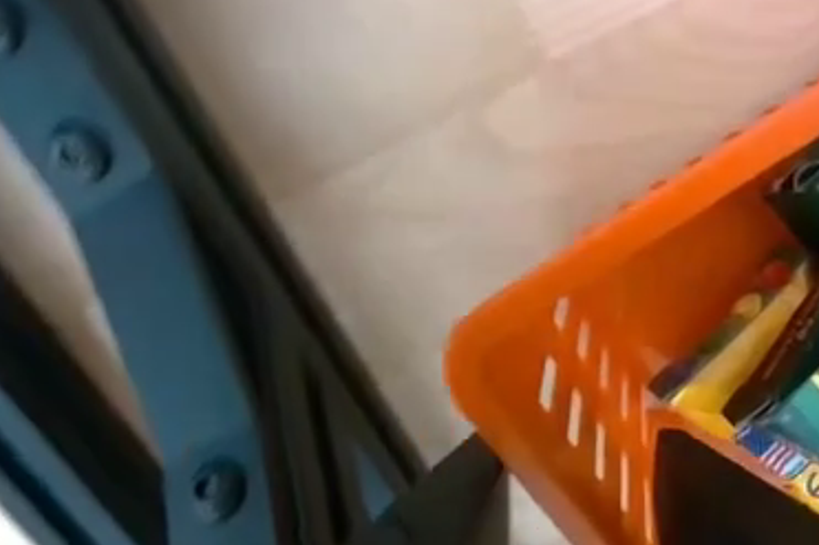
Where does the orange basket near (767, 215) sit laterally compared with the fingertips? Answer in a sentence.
The side offset from the fingertips to the orange basket near (767, 215) works out to 1.7 inches right.
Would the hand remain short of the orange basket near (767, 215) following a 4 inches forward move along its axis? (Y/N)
N.
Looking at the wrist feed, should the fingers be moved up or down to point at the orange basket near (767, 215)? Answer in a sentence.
To point right at the orange basket near (767, 215), the image-frame shift for the gripper is up.
